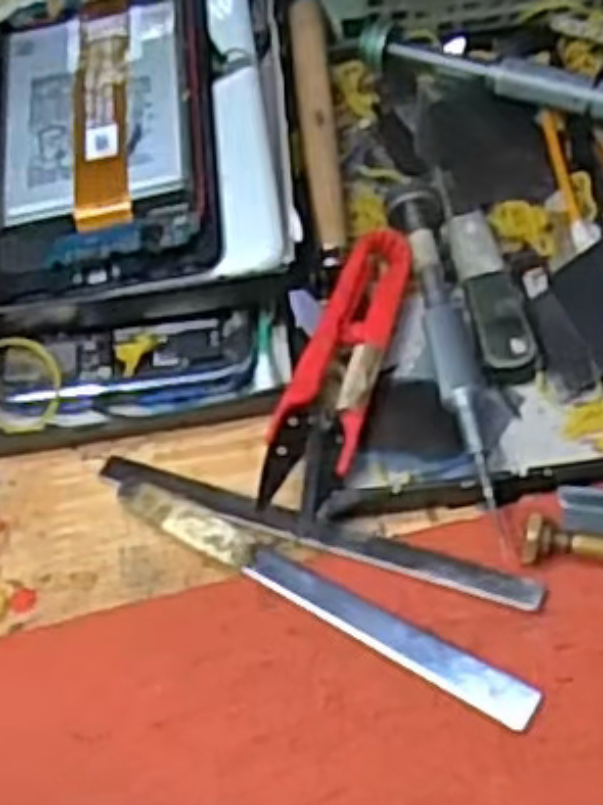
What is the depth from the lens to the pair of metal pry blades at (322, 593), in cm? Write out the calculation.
Edge pixels: (110, 457), (541, 700)
True size across the line of sight ≈ 13.2 cm
Apparent size = √((541 − 110)² + (700 − 457)²) = 495 px
Focal length ≈ 1270 px
Distance = focal length × true size / apparent size = 1270 × 13.2 / 495 = 33.9 cm
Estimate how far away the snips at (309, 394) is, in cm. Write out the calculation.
Edge pixels: (395, 230), (303, 507)
True size across the line of sight ≈ 8.3 cm
Apparent size = √((395 − 303)² + (507 − 230)²) = 292 px
Distance = focal length × true size / apparent size = 1270 × 8.3 / 292 = 36.1 cm
